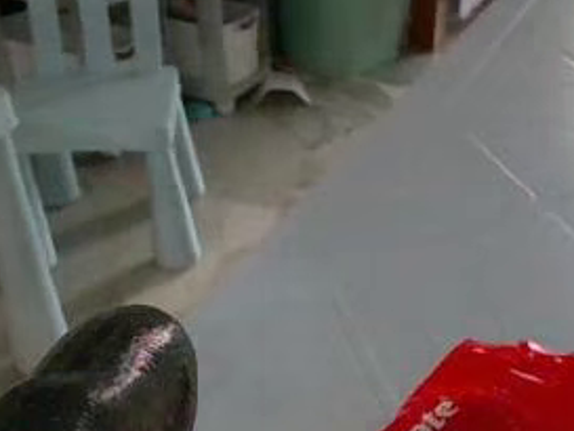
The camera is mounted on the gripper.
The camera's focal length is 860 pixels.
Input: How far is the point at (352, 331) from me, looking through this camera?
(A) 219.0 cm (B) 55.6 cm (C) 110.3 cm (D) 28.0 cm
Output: D
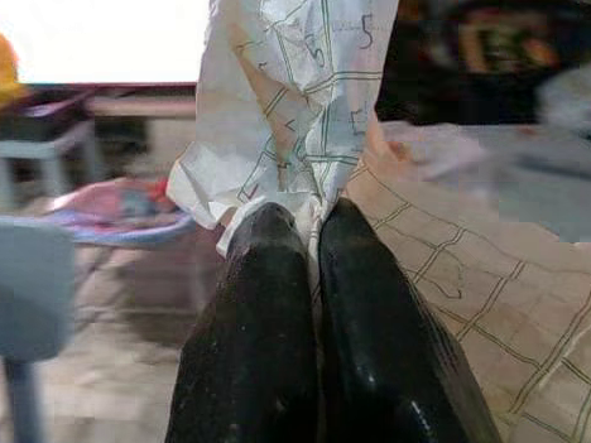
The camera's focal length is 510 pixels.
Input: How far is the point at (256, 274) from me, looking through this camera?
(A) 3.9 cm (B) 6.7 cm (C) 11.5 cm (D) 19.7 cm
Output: B
